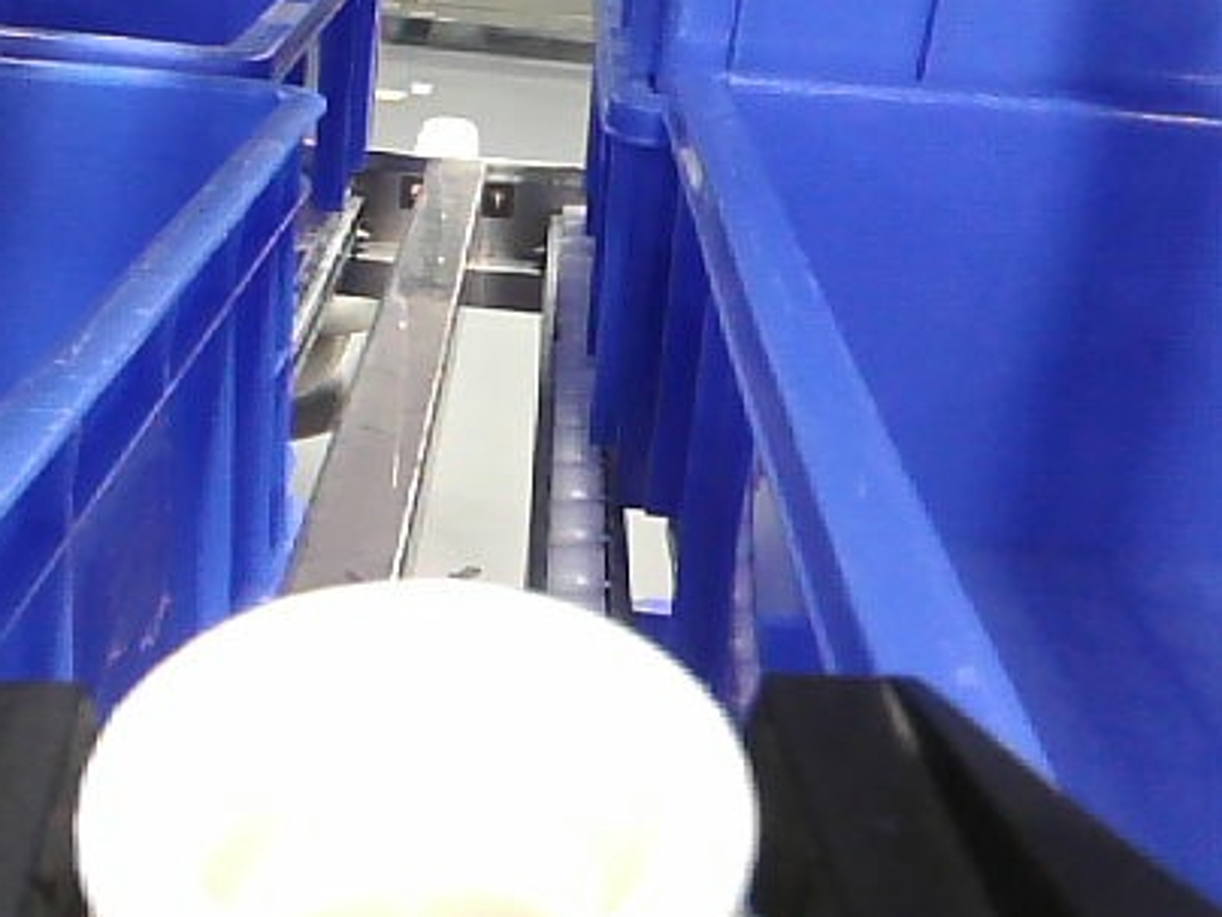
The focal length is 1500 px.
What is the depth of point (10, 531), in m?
0.25
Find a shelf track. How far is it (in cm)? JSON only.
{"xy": [403, 431], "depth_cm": 60.8}
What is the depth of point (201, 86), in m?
0.52
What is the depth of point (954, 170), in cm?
50.6
